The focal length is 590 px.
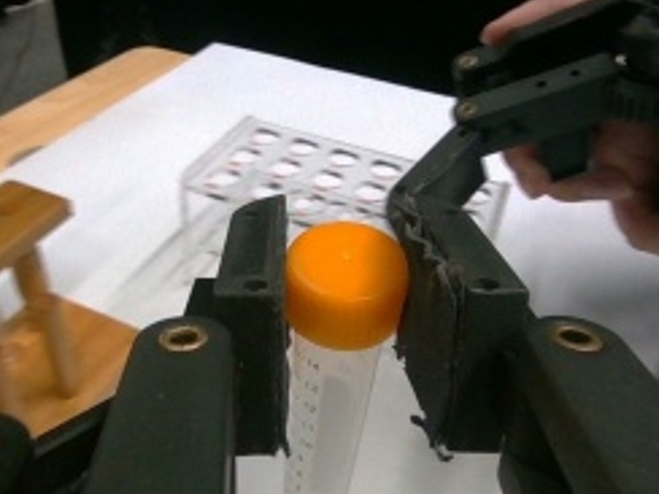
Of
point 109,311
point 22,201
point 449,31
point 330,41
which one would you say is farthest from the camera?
point 330,41

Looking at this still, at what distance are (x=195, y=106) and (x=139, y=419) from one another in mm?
479

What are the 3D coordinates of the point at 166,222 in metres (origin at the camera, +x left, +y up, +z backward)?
(0.107, 0.016, -0.376)

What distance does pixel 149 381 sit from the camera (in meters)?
0.061

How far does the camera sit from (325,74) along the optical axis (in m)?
0.580

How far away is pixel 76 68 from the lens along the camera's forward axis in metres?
1.456

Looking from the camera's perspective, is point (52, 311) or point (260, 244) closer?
point (260, 244)

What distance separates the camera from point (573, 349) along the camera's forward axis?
0.070m

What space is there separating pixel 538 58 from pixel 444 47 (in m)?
0.911

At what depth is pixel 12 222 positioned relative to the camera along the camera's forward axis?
23.0 centimetres

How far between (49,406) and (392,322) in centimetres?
21.1

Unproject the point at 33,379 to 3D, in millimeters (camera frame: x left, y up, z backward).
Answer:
(133, -60, -256)

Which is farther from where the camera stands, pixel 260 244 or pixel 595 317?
pixel 595 317

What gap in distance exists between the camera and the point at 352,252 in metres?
0.094

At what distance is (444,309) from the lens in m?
0.078

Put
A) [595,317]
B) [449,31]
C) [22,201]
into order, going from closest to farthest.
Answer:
[22,201] < [595,317] < [449,31]

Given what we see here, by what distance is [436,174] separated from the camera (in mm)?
189

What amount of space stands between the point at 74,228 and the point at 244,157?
131 millimetres

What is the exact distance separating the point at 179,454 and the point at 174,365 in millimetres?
13

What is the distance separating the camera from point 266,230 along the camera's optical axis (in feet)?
0.297

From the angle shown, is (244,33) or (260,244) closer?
(260,244)

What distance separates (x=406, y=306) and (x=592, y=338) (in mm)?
28

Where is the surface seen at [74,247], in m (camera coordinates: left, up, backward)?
(0.157, 0.000, -0.350)
